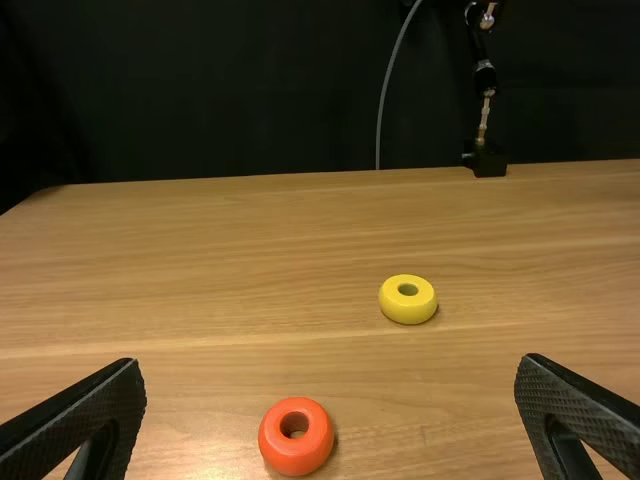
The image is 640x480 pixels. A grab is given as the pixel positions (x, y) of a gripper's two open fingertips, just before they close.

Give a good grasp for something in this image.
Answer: [[367, 300], [449, 311]]

